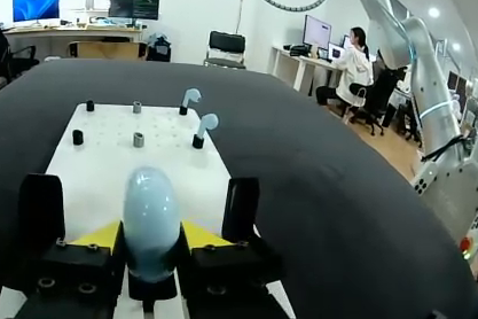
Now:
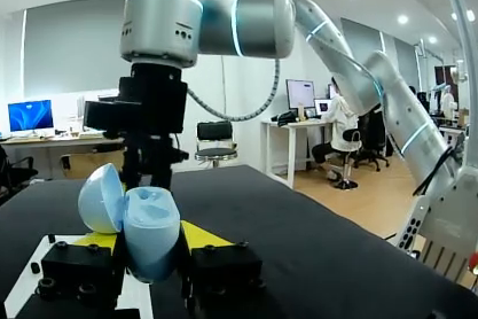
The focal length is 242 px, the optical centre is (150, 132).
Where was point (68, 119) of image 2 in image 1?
[75, 11]
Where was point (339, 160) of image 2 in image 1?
[339, 109]
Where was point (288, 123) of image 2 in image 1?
[300, 55]
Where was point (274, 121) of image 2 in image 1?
[286, 49]
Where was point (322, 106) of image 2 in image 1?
[335, 52]
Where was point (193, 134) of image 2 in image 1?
[204, 42]
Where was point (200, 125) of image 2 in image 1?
[213, 34]
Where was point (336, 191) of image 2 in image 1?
hidden
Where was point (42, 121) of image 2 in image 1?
[48, 11]
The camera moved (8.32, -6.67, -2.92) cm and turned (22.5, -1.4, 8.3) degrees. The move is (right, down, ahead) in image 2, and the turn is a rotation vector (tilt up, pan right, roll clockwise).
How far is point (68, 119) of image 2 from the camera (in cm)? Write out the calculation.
Match in image 1: (75, 11)
Lens distortion: too large to triangulate
Depth ≈ 281.5 cm
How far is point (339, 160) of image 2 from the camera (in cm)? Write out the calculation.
Match in image 1: (339, 109)
Lens distortion: too large to triangulate
Depth ≈ 227.0 cm
